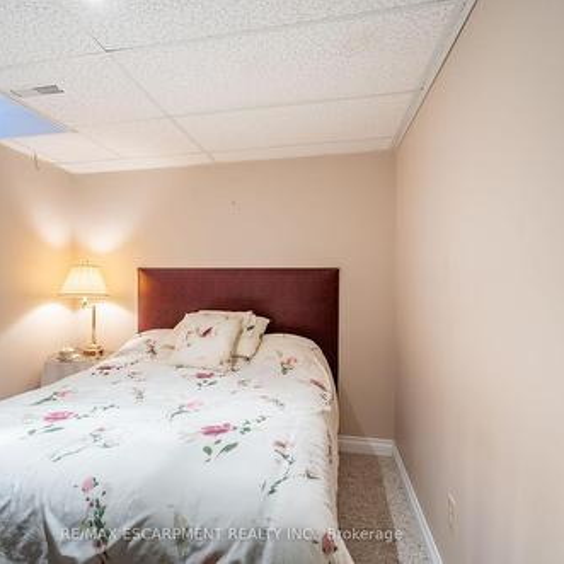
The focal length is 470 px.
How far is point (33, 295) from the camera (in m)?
3.265
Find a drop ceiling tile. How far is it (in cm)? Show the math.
Position in the image: (299, 123)
Endpoints: (189, 133), (404, 113)
Span in pixels = √((404 - 189)² + (133 - 113)²) = 216 px
Actual span ≈ 121.3 cm
Distance from the camera = focal length · actual span / span in pixels = 470 · 121.3 / 216 = 263.9 cm
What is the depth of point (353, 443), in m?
3.118
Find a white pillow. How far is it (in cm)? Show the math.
Position in the image: (205, 341)
Endpoints: (167, 358), (239, 329)
Span in pixels = √((239 - 167)² + (358 - 329)²) = 78 px
Actual span ≈ 45.5 cm
Distance from the camera = focal length · actual span / span in pixels = 470 · 45.5 / 78 = 274.2 cm
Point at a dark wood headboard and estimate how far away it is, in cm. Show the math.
Position in the image: (247, 293)
Endpoints: (138, 288), (338, 309)
Span in pixels = √((338 - 138)² + (309 - 288)²) = 201 px
Actual span ≈ 136.9 cm
Distance from the camera = focal length · actual span / span in pixels = 470 · 136.9 / 201 = 320.1 cm
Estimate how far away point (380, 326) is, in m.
3.075
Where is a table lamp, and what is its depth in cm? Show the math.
Position in the image: (87, 295)
Endpoints: (82, 263), (94, 356)
Span in pixels = √((94 - 82)² + (356 - 263)²) = 94 px
Actual span ≈ 67.3 cm
Distance from the camera = focal length · actual span / span in pixels = 470 · 67.3 / 94 = 336.5 cm
